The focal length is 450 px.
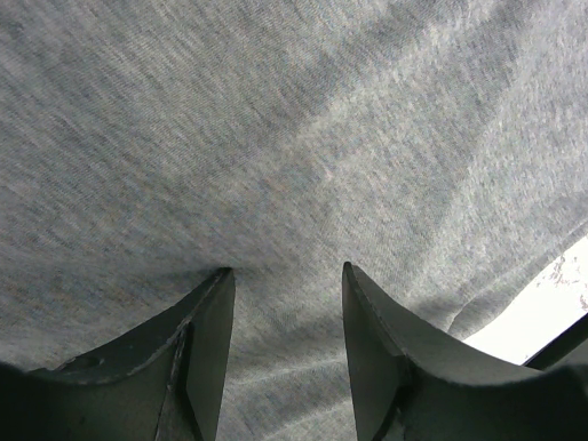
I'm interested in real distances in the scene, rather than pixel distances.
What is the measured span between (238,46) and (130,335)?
0.075m

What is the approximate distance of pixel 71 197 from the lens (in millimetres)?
115

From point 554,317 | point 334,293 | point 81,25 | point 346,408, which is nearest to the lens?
point 81,25

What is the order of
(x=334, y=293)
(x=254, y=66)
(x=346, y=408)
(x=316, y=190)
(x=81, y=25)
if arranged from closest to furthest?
(x=81, y=25) → (x=254, y=66) → (x=316, y=190) → (x=334, y=293) → (x=346, y=408)

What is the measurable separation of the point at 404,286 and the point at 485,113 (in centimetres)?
7.7

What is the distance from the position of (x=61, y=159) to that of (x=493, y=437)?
10.7cm

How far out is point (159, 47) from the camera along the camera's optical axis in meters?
0.107

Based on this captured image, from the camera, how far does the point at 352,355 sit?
12.3 cm

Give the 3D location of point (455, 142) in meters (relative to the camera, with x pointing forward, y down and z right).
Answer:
(0.165, -0.029, 0.059)

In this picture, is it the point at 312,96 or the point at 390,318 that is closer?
the point at 390,318

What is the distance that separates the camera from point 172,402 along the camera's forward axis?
75 mm

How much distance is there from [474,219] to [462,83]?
0.215 ft

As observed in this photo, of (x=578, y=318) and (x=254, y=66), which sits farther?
(x=578, y=318)

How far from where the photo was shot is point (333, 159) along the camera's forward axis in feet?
0.477

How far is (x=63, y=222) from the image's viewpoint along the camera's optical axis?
0.384 feet

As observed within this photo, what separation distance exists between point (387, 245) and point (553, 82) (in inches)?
3.53

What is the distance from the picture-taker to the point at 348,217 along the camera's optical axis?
0.160 metres

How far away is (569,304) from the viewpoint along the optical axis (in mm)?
290

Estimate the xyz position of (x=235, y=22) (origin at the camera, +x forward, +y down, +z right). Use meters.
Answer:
(0.111, -0.050, -0.015)

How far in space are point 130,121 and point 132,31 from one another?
21mm

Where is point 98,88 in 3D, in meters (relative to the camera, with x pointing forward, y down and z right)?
(0.105, -0.031, -0.046)

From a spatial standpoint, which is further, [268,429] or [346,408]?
[346,408]

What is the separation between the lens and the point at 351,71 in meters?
0.133
